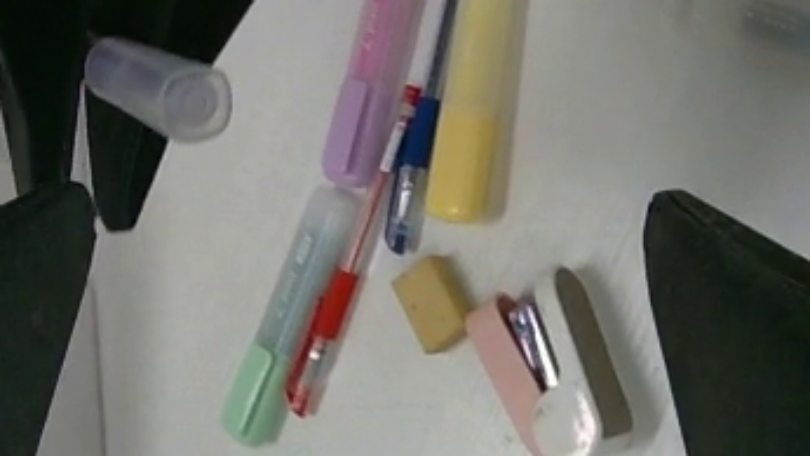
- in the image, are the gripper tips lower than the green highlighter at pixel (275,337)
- no
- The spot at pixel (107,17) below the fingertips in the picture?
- no
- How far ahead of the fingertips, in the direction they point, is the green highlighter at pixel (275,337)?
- 89 millimetres
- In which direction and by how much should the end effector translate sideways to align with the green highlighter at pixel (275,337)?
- left by 47 millimetres
